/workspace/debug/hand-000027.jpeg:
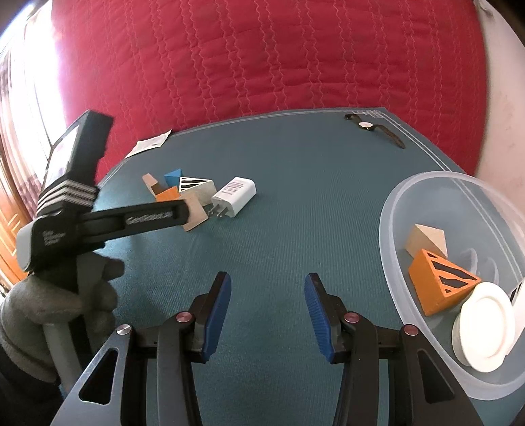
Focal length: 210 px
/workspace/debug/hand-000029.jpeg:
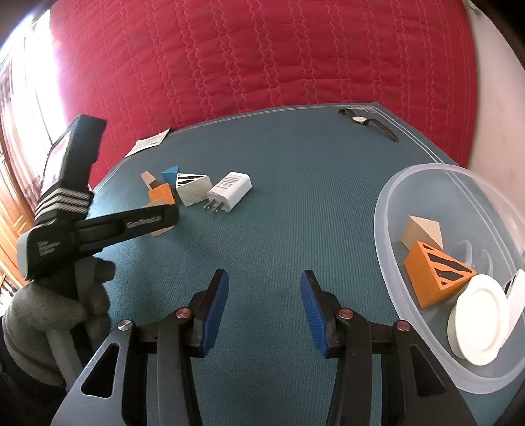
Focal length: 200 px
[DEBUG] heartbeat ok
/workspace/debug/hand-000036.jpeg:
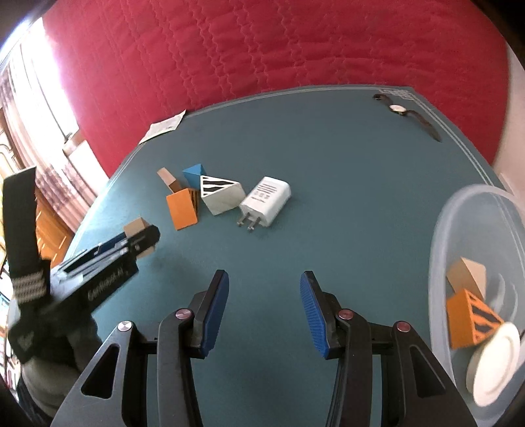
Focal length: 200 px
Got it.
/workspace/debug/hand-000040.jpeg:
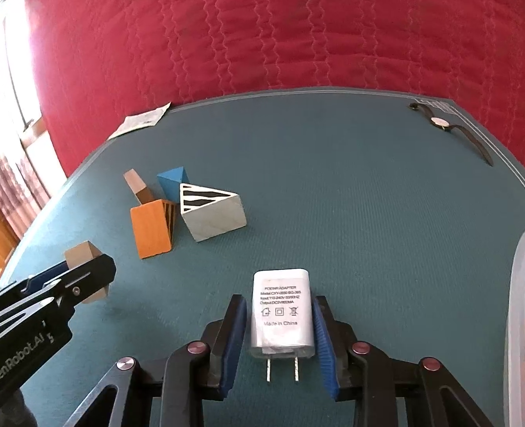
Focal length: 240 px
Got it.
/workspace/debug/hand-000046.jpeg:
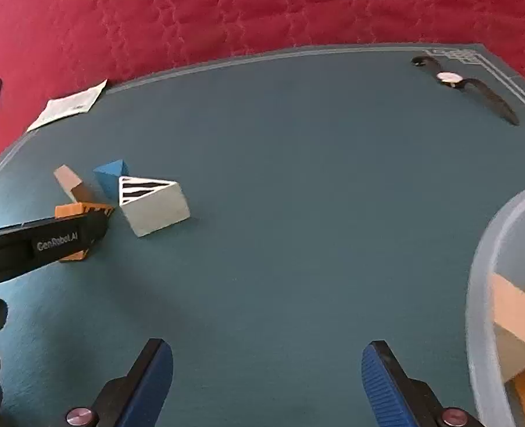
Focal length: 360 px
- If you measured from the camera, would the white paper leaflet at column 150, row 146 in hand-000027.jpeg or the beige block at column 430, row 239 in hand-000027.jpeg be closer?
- The beige block.
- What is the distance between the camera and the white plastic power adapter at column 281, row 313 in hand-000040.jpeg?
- About 0.105 m.
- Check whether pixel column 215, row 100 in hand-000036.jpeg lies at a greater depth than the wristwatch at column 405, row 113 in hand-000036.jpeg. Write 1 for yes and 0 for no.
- 1
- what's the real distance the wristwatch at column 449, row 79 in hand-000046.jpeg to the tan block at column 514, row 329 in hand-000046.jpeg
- About 0.329 m.
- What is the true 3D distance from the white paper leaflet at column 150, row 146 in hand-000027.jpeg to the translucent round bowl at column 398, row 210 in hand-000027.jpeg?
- About 0.603 m.
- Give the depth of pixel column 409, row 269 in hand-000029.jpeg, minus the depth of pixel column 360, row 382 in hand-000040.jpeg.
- 0.064 m.
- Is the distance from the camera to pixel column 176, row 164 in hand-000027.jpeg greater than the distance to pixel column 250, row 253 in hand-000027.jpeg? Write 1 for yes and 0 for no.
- 1
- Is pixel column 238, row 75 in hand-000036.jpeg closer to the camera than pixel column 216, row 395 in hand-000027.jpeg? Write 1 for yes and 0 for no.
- 0
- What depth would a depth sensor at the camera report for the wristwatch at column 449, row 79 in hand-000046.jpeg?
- About 0.341 m.
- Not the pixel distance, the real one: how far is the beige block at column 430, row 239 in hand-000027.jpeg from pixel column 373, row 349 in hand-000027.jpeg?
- About 0.110 m.
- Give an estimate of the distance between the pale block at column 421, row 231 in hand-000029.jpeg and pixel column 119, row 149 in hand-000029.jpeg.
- About 0.867 m.
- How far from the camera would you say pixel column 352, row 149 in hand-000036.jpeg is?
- About 0.233 m.
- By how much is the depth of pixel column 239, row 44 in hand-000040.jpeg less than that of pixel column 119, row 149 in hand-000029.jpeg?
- 0.185 m.
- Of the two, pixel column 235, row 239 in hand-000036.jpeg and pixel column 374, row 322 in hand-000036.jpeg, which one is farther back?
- Pixel column 235, row 239 in hand-000036.jpeg.
